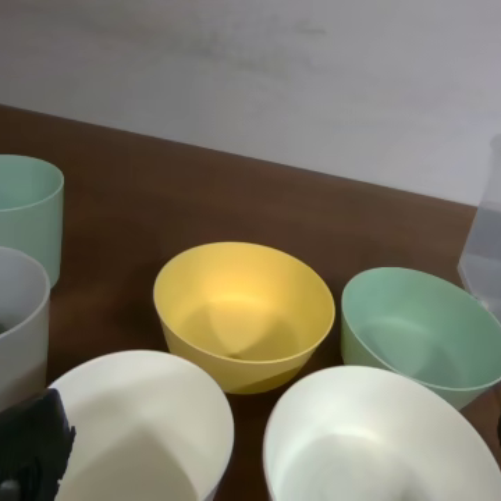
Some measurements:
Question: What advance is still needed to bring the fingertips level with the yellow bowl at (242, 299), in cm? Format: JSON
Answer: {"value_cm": 23.5}

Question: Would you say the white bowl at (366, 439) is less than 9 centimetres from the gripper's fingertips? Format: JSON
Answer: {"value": false}

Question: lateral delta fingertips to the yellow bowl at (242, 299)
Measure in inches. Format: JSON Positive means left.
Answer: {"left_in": 1.5}

